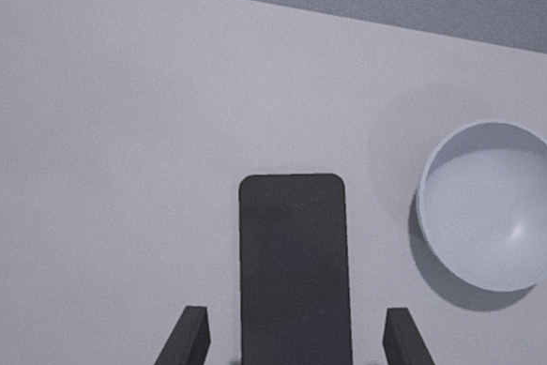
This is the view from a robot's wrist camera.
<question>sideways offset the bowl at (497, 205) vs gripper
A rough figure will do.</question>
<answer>right by 15 cm</answer>
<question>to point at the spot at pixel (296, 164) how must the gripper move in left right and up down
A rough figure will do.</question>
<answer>left by 0 cm; up by 4 cm</answer>
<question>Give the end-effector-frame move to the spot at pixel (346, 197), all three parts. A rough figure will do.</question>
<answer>right by 3 cm; up by 1 cm; forward by 11 cm</answer>
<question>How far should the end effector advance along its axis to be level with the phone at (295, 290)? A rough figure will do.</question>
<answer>7 cm</answer>
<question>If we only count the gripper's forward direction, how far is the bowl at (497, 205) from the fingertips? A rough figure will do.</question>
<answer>11 cm</answer>
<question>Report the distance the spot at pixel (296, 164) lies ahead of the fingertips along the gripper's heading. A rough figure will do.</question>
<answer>11 cm</answer>
